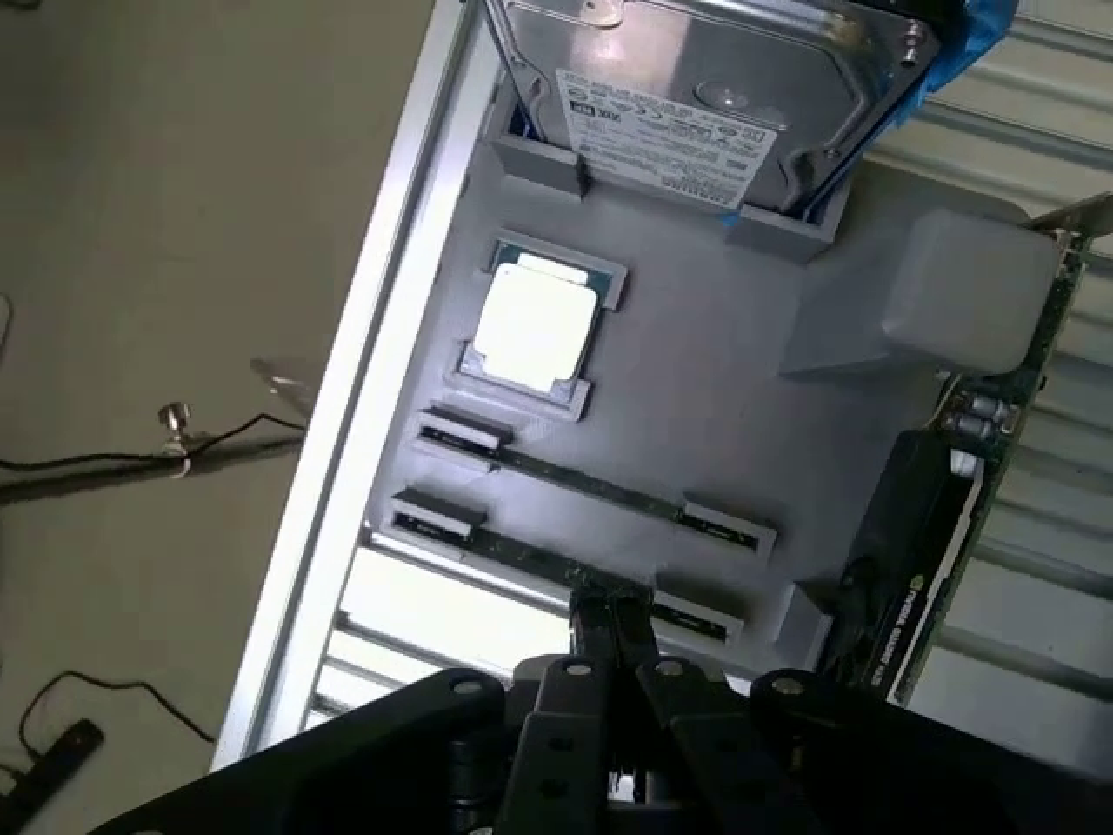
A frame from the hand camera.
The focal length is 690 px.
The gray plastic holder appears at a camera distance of 24 cm.
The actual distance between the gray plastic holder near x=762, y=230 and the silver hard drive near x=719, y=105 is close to 8 cm.
